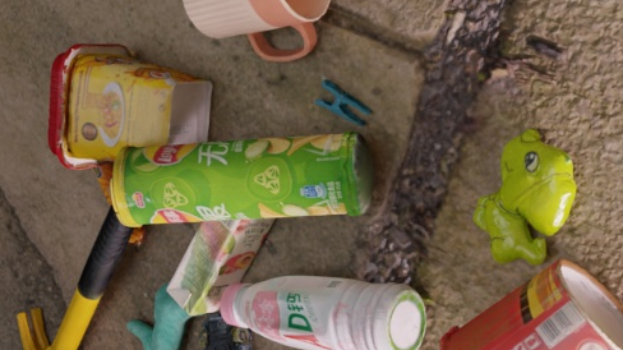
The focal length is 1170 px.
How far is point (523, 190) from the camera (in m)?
0.90
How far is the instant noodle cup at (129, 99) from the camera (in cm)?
109.5
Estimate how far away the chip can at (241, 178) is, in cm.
100.3
